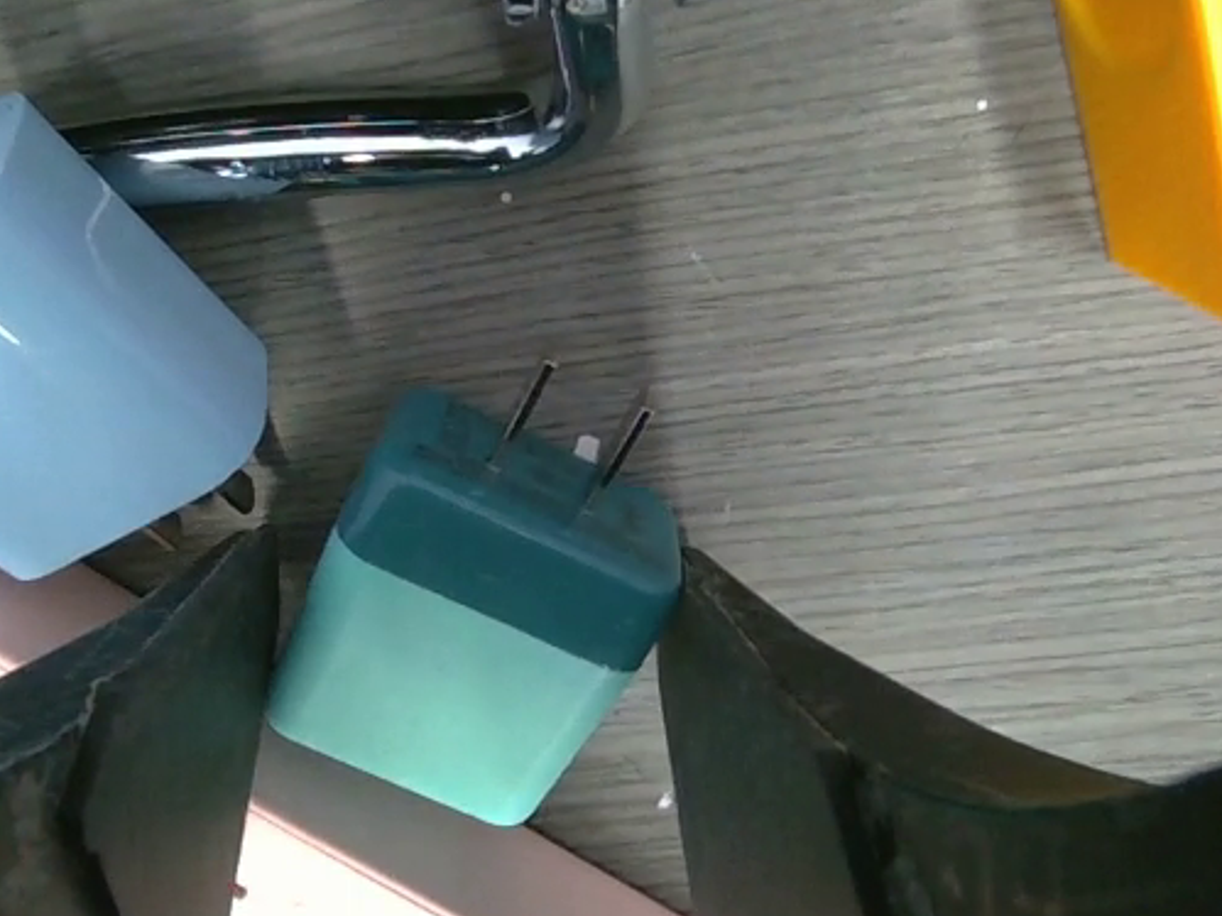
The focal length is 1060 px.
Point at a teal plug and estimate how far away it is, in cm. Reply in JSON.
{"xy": [493, 589], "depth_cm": 12.4}
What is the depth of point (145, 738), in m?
0.092
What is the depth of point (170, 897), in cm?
9.9
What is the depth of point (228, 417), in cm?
12.3
